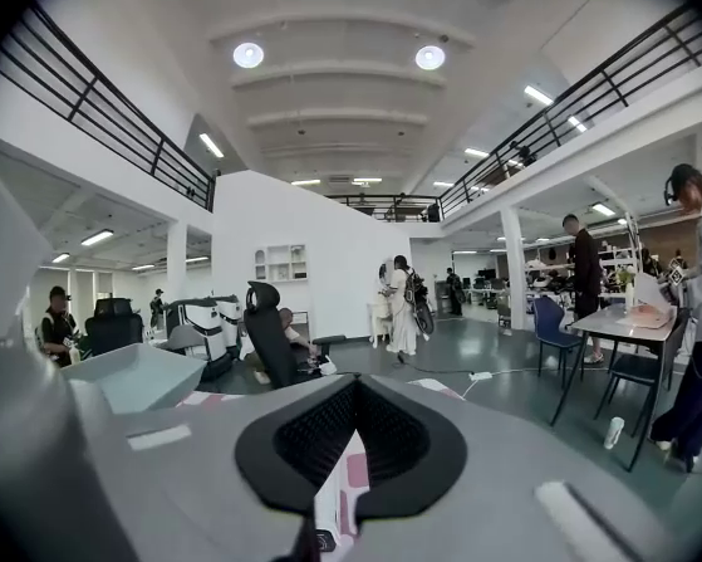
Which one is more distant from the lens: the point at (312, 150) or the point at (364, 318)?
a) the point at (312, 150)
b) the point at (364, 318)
a
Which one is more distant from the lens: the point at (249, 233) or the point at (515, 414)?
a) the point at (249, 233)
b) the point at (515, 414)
a
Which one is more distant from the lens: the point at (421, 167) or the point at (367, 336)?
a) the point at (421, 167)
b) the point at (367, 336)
a
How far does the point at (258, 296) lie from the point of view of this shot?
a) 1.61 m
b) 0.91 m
b
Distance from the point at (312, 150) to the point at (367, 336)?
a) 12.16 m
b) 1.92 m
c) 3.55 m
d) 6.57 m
d
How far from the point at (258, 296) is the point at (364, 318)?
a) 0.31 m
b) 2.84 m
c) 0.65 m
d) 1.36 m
b
